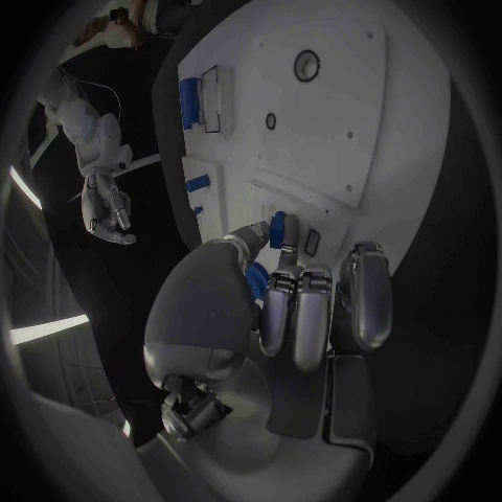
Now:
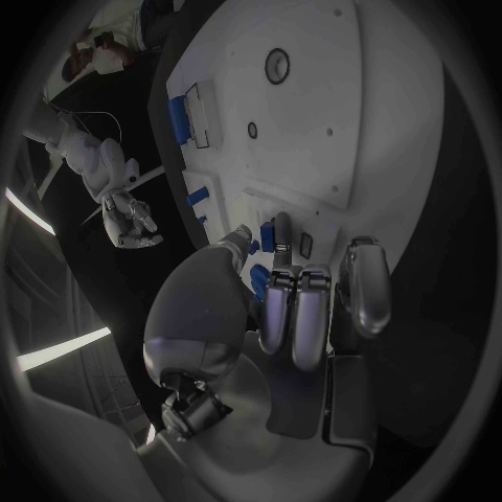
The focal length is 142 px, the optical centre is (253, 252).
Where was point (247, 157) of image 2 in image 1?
[260, 147]
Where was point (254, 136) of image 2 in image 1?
[272, 127]
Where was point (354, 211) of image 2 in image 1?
[362, 213]
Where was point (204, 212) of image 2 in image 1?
[201, 202]
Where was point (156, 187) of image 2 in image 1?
[148, 175]
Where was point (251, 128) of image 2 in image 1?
[270, 119]
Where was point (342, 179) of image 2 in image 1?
[356, 180]
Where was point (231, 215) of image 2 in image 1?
[231, 208]
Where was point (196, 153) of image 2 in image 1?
[200, 139]
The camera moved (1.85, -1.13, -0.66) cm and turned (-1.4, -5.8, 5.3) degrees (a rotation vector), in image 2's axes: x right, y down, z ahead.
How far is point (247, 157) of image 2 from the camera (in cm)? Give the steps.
In image 1: (260, 147)
Lens distortion: too large to triangulate
Depth by eye ≈ 13.3 cm
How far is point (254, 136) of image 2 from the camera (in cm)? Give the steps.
In image 1: (272, 127)
Lens distortion: too large to triangulate
Depth by eye ≈ 11.3 cm
